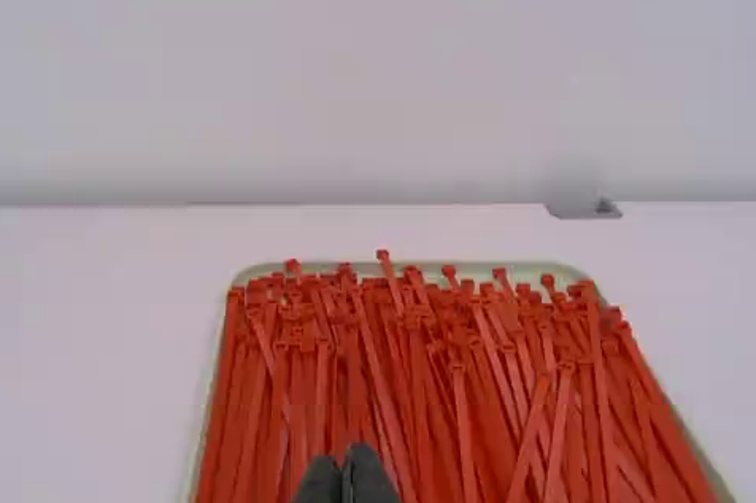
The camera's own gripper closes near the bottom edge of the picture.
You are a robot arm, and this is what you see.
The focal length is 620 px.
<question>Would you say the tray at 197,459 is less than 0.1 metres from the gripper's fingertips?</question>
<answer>No</answer>
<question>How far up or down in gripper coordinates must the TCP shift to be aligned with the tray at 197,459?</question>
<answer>Down 0.160 metres</answer>
